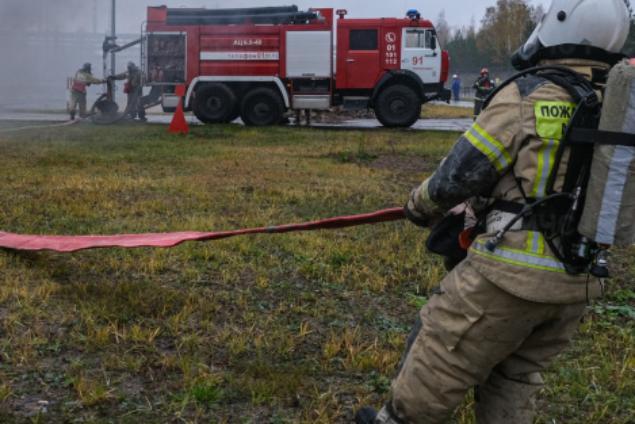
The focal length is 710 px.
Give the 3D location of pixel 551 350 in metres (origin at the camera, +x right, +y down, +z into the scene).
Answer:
(0.76, 0.45, 2.48)

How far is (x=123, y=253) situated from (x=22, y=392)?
216 centimetres

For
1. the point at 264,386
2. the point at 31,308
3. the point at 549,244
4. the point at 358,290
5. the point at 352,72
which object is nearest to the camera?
the point at 549,244

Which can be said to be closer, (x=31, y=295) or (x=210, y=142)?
(x=31, y=295)

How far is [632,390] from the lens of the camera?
11.1ft

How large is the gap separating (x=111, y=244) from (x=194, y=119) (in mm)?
17506

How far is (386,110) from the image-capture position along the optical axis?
57.2 feet

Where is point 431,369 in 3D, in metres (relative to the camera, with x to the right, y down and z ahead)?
(0.36, 0.51, 2.41)

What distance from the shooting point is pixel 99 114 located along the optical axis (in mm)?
18397

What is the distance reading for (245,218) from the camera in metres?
6.17

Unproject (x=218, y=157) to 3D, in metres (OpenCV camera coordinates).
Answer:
(-1.52, -0.83, 10.83)

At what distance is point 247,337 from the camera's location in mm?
3588

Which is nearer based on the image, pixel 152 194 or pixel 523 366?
pixel 523 366

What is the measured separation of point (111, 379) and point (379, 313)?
171cm

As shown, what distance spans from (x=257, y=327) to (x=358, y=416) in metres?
1.20

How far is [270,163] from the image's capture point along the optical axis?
10.4m

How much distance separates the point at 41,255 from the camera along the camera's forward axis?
4.78 meters

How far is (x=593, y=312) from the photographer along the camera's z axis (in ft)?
14.8

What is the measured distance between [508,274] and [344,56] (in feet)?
51.9

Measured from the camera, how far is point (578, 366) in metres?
3.63

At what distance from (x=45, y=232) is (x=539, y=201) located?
164 inches

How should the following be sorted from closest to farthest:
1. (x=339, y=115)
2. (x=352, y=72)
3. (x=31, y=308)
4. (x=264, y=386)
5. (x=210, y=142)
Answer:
(x=264, y=386) < (x=31, y=308) < (x=210, y=142) < (x=352, y=72) < (x=339, y=115)

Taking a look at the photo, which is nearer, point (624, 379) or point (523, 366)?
point (523, 366)
